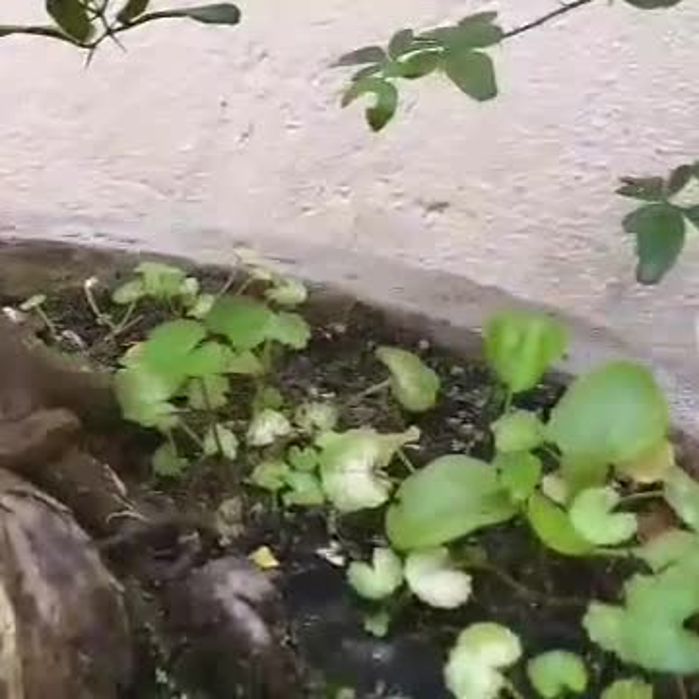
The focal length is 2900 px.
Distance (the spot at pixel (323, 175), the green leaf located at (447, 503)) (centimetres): 34.3
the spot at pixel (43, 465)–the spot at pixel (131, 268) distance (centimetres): 23.0
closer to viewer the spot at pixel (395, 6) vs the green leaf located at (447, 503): green leaf located at (447, 503)
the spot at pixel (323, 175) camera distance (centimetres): 127.2
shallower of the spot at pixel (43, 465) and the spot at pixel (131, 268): spot at pixel (43, 465)
